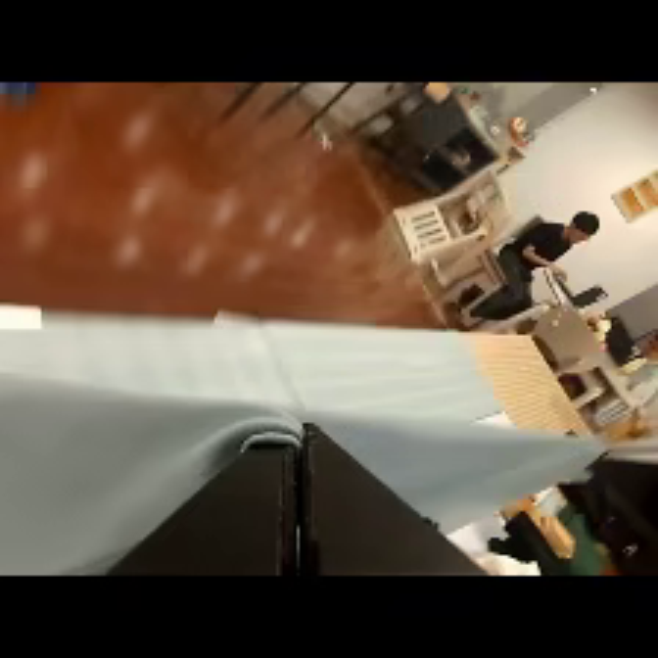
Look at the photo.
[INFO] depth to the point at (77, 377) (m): 0.69
